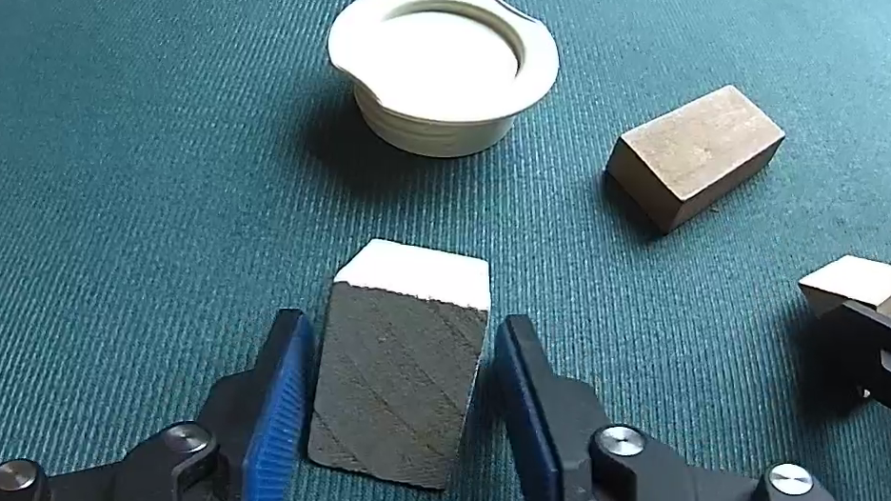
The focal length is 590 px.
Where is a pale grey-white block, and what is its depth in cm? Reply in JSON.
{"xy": [406, 322], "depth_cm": 10.7}
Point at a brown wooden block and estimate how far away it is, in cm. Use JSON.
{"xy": [676, 163], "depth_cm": 14.8}
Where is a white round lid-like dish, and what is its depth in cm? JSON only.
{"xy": [444, 64], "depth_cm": 16.3}
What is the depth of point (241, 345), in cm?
12.7
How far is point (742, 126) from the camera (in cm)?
16.0
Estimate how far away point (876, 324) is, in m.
0.10
